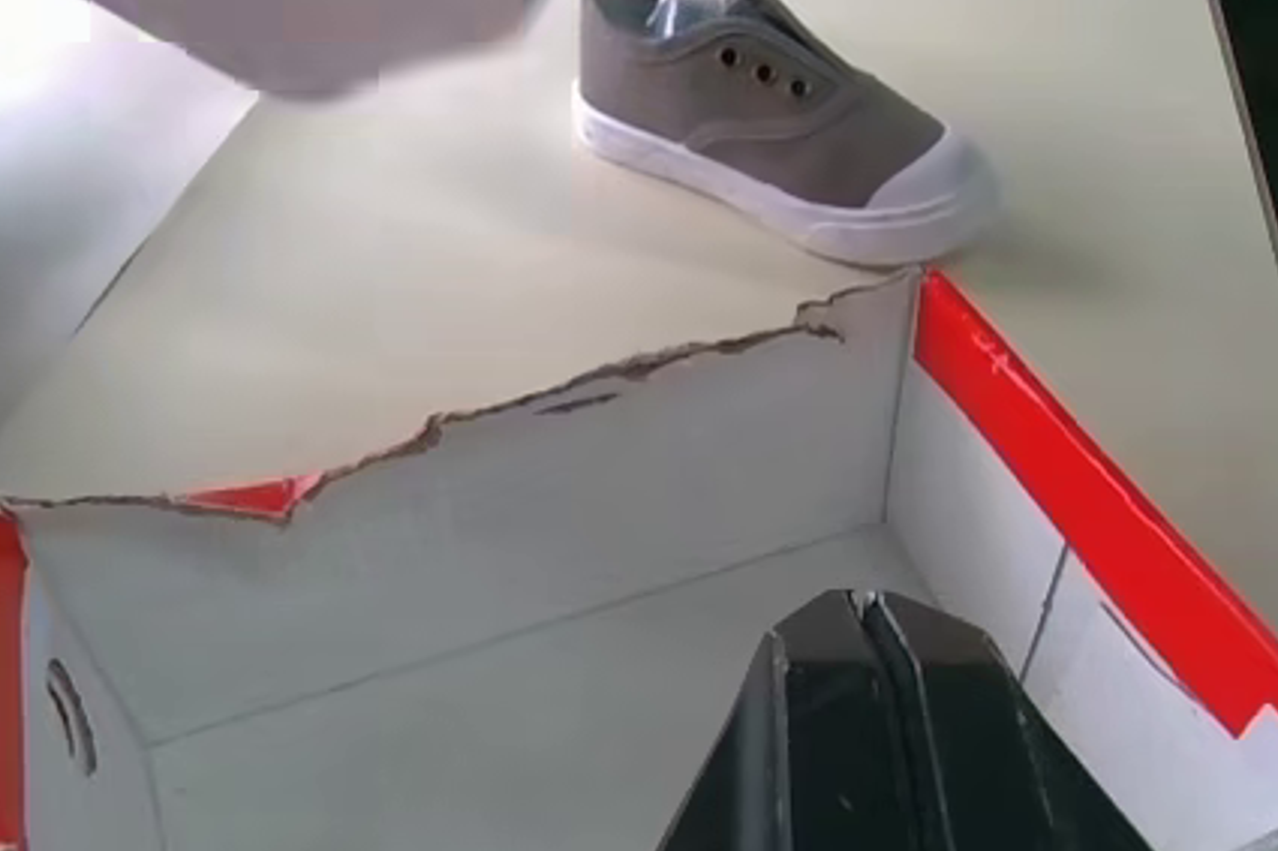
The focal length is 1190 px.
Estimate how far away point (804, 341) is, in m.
0.247
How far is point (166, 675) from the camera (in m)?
0.239
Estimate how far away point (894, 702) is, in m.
0.073
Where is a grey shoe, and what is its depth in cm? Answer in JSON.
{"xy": [741, 106], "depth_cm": 37.6}
